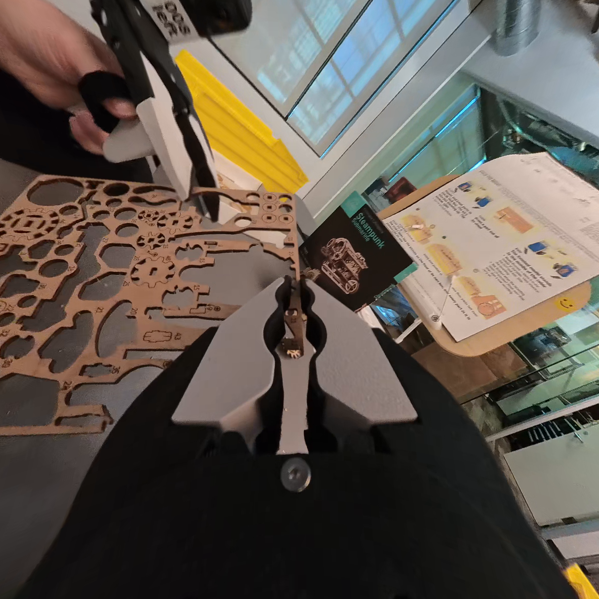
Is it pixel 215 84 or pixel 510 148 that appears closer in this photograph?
pixel 215 84

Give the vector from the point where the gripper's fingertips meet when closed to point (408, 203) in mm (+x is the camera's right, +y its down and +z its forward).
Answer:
(236, -193, 385)

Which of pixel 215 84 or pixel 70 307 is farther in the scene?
pixel 215 84

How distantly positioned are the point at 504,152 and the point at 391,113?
84.63 inches

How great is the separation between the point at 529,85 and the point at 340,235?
11.019ft

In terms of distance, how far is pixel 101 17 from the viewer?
0.614 ft

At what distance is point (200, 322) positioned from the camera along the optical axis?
0.24 metres

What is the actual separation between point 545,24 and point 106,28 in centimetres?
403.5

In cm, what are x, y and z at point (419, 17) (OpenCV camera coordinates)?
(123.9, -292.2, 260.3)

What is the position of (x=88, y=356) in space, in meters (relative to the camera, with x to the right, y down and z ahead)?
(-0.095, 0.026, 0.113)

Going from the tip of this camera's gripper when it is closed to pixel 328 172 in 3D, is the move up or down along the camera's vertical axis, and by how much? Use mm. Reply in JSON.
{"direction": "up", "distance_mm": 1785}

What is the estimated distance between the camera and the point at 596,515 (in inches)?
101.56

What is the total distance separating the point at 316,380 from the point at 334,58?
3589 mm

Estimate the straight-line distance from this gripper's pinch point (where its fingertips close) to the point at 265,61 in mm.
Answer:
3211

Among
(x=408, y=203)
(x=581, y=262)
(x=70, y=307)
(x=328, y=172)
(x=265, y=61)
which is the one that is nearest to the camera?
(x=70, y=307)

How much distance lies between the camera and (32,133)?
222 millimetres

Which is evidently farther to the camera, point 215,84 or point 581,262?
point 215,84

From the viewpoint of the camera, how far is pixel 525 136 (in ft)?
10.32

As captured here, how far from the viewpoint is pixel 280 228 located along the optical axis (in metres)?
0.17

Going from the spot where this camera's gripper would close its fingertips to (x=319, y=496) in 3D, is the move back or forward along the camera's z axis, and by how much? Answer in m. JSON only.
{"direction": "back", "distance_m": 0.106}

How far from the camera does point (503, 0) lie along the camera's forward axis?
2.15 m

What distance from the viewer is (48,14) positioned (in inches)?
6.66

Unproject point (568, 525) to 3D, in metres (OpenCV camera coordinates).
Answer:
(2.823, 2.371, 2.640)

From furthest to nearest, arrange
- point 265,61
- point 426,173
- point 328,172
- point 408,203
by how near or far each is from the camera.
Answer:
1. point 426,173
2. point 328,172
3. point 265,61
4. point 408,203

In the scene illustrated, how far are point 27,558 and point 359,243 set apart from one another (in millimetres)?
476

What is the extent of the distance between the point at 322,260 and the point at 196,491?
48.8cm

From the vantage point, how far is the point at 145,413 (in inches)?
2.59
